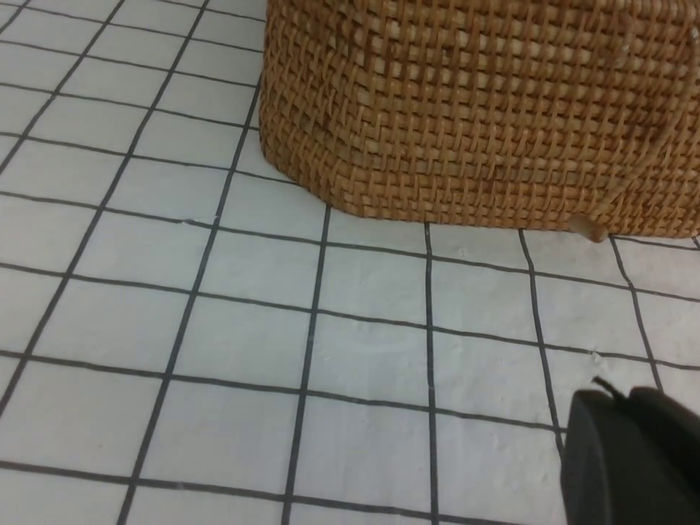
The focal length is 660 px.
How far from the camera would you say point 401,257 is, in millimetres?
Approx. 295 millimetres.
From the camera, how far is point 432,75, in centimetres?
Approx. 26.3 centimetres.
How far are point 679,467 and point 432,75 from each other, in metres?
Approx. 0.201 metres.
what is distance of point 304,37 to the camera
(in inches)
Approx. 10.8 inches.
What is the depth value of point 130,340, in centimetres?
Approx. 24.1 centimetres.
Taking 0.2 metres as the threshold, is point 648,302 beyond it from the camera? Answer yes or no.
Yes.
